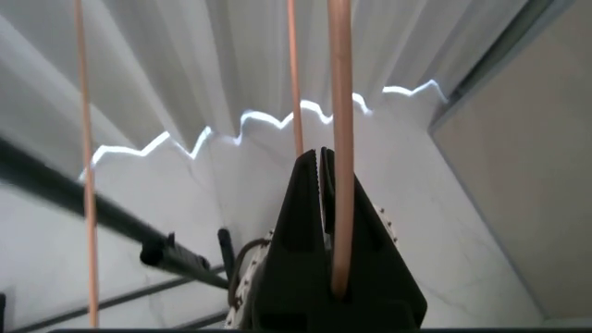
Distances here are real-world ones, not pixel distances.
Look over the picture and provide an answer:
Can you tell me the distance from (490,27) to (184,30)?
106.6 centimetres

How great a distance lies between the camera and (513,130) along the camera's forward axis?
3.129ft

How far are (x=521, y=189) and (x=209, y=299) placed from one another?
1086mm

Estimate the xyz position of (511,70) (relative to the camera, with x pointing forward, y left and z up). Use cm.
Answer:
(92.3, -68.3, 30.0)

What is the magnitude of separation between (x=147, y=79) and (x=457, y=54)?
1175 millimetres

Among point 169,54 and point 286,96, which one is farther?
point 286,96

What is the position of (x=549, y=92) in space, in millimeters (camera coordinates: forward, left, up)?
(837, -732, 210)

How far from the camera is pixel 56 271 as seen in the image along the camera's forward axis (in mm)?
972

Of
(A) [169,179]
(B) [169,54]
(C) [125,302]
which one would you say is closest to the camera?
(B) [169,54]

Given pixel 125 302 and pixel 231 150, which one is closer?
pixel 125 302

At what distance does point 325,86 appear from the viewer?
113.9 centimetres

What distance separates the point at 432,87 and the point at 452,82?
101 millimetres

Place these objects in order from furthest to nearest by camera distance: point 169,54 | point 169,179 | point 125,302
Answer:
point 169,179 → point 125,302 → point 169,54

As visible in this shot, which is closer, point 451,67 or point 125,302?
point 125,302

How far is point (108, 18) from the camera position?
644 mm

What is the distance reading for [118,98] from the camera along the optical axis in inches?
35.37

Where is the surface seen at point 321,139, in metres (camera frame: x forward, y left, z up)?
(1.246, -0.117, 0.114)

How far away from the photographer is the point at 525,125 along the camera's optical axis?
0.92 meters

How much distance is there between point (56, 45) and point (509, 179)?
1.36 m

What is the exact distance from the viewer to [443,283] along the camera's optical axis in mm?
1032

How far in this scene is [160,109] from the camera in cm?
93.5

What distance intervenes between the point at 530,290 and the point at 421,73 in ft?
3.00

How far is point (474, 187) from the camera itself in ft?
3.76
